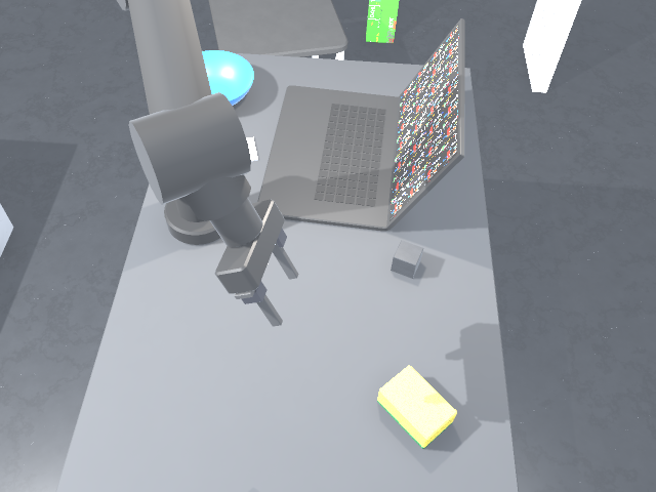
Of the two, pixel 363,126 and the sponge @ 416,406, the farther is pixel 363,126.
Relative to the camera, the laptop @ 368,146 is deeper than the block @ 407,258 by 194 mm.
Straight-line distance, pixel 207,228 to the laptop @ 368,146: 365 mm.
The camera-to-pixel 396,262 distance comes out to 1083 mm.
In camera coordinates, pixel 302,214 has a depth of 1158 mm.
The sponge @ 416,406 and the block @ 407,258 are 256 mm apart.
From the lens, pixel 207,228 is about 1104 mm away.
